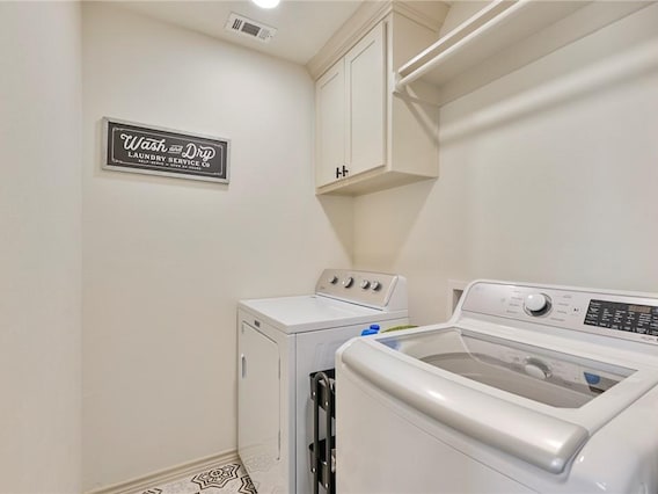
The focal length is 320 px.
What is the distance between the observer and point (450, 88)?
168 cm

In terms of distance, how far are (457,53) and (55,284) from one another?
176 cm

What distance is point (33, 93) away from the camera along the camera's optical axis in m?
0.81

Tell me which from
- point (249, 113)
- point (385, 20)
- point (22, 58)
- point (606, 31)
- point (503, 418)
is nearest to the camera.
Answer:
point (503, 418)

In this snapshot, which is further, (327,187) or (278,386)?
(327,187)

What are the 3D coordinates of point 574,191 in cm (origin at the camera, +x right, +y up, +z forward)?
(93, 21, 119)

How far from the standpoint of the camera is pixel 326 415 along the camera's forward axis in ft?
4.04

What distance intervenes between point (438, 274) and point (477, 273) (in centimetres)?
23

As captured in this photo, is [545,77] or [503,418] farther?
[545,77]

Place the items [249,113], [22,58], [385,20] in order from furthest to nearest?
[249,113] > [385,20] > [22,58]

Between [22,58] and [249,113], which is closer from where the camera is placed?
[22,58]

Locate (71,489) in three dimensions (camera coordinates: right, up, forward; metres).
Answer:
(-1.05, -0.99, 1.30)

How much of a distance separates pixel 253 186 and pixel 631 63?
1811 mm

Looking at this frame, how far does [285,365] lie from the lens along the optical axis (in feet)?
4.29

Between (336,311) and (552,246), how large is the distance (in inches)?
38.9

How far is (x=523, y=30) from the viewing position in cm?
128

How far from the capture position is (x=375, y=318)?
4.86ft

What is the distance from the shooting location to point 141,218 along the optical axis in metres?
1.74

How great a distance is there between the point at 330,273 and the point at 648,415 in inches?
67.4

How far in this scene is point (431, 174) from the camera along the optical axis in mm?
1703

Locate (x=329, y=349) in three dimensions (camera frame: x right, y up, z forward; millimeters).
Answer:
(3, -446, 1374)

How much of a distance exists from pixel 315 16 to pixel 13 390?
1969 mm

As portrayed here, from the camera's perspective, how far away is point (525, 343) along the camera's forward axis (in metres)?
0.97
